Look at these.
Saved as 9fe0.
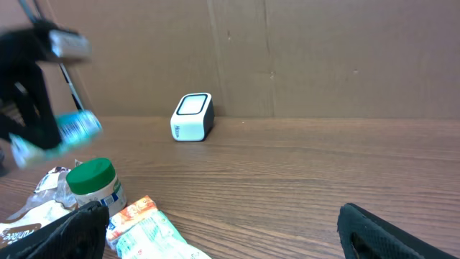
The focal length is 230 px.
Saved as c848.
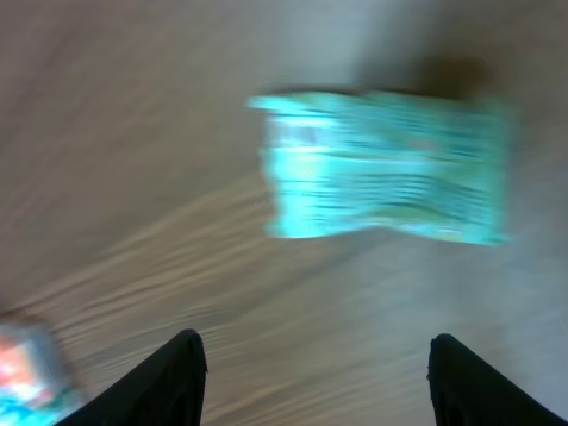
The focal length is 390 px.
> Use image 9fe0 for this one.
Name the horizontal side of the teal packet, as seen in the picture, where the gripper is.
right
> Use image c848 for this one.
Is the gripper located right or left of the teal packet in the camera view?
left
